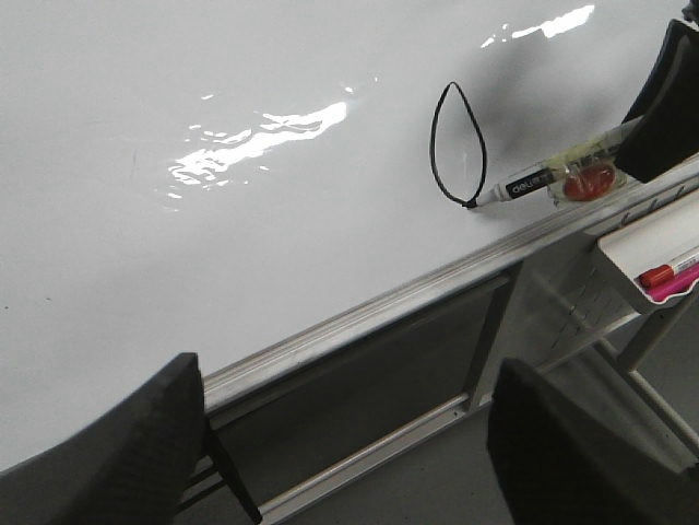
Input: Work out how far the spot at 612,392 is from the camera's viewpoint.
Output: 119.1 centimetres
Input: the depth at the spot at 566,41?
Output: 35.9 centimetres
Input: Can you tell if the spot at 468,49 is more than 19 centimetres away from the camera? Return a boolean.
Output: true
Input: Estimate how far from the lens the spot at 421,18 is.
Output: 32.1 centimetres
